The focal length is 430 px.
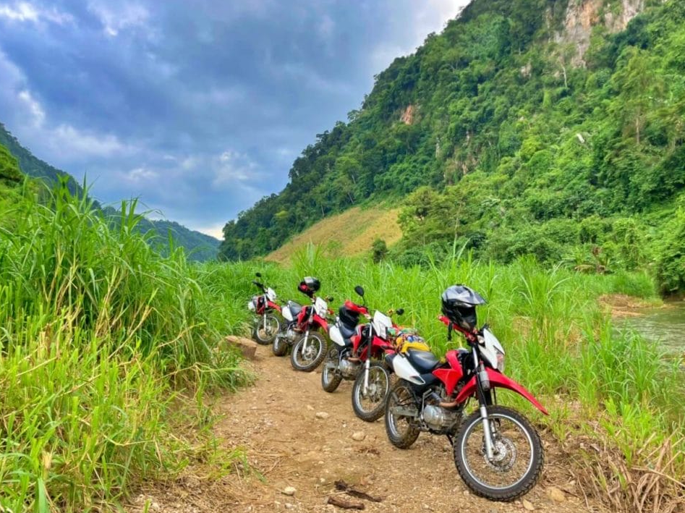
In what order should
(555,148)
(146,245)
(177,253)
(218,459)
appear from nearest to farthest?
(218,459) < (146,245) < (177,253) < (555,148)

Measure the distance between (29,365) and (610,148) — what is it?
36.8 metres

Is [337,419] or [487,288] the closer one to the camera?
[337,419]

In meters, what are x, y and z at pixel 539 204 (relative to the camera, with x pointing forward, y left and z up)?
(32.68, -14.91, 3.94)

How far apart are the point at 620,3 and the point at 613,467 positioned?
70.9m

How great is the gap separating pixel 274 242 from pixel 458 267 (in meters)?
71.7

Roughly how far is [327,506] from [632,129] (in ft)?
119

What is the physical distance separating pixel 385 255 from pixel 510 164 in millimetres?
22211

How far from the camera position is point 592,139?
3507cm

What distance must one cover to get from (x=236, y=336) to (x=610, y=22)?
226 ft

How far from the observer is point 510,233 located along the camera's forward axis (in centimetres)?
2704

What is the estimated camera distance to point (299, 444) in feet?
10.1

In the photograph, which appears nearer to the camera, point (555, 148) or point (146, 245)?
point (146, 245)

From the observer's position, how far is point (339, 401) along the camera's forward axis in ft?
13.9

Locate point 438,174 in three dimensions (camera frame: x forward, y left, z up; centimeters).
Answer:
(6263, -1395, 1197)

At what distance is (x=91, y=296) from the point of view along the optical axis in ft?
9.05

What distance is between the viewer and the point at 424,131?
2901 inches

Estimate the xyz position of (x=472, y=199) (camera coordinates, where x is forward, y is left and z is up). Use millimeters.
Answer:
(39423, -11874, 5218)

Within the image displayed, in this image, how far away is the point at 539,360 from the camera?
374 centimetres

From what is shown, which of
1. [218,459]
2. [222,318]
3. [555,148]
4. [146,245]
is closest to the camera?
[218,459]

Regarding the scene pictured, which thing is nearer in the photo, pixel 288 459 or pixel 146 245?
pixel 288 459

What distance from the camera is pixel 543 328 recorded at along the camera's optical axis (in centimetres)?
423

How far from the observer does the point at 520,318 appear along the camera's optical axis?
4696mm
